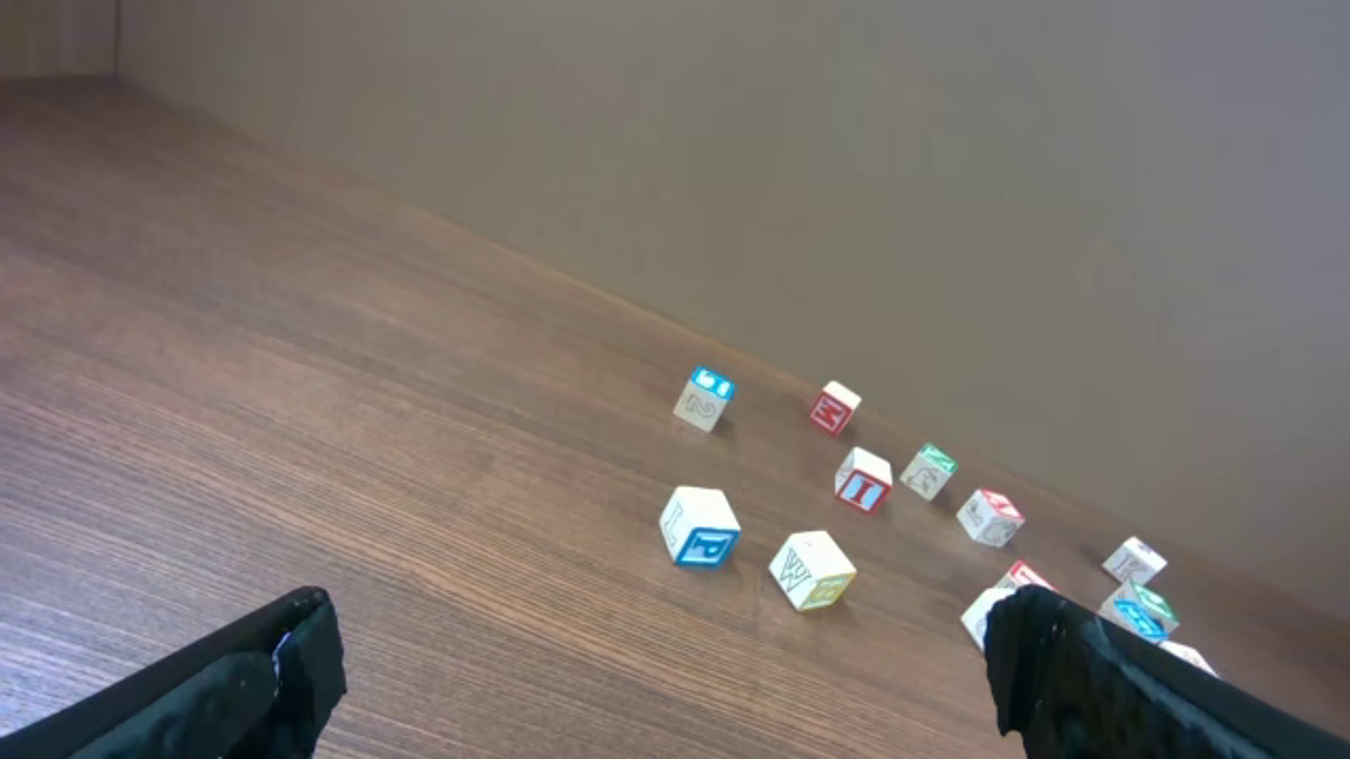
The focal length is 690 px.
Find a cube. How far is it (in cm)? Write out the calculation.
Location: (813, 570)
Opposite edges: (787, 538), (834, 600)
Span in the image = √((834 - 787)² + (600 - 538)²) = 78 px
Real span ≈ 4.4 cm
Depth = focal length · real span / span in the image = 690 · 4.4 / 78 = 38.9 cm
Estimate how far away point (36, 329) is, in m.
0.322
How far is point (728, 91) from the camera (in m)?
0.536
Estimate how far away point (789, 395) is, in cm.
60.2
